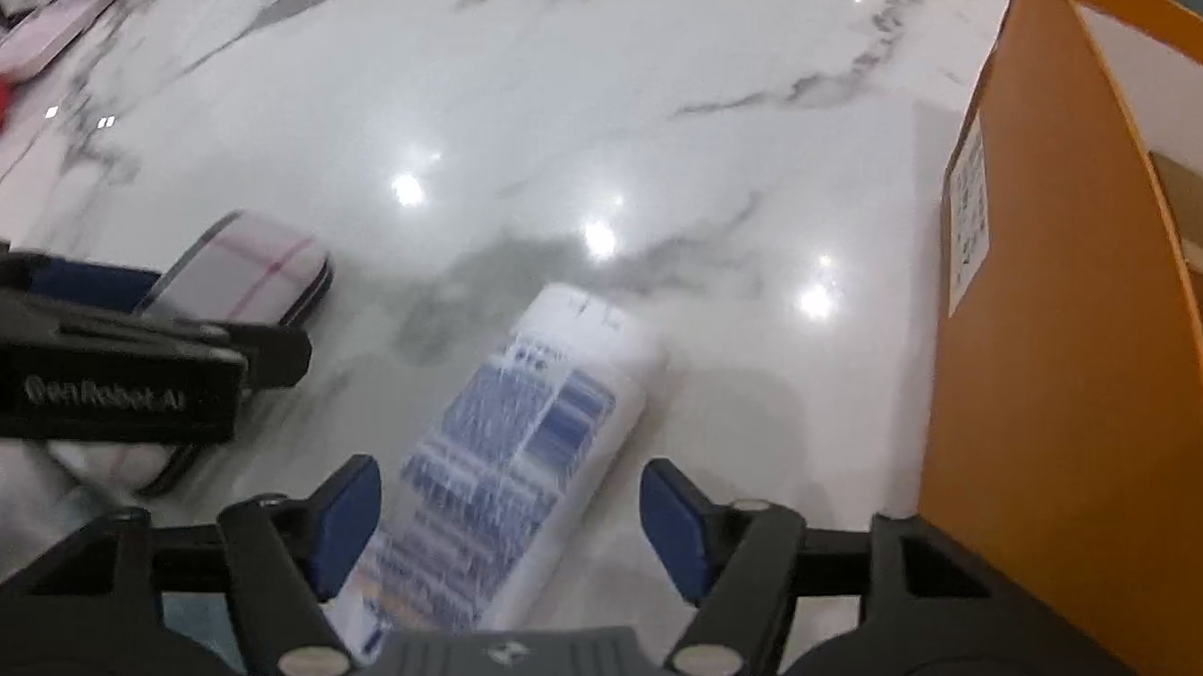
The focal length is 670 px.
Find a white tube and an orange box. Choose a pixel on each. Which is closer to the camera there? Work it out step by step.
White tube: pixel (524, 452), depth ≈ 16.3 cm
Orange box: pixel (1061, 336), depth ≈ 9.7 cm
Compare the depths: 9.7 < 16.3
Closer: orange box
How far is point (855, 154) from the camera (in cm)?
24.6
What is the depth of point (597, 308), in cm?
18.6
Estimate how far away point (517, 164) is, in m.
0.260
